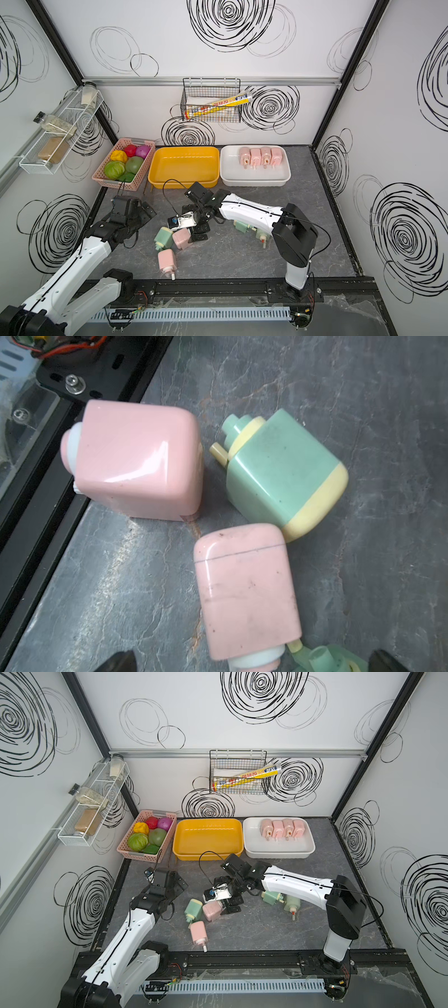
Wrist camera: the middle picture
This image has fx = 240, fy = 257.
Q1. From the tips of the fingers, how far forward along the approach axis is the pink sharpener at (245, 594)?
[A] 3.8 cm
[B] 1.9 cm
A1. [A] 3.8 cm

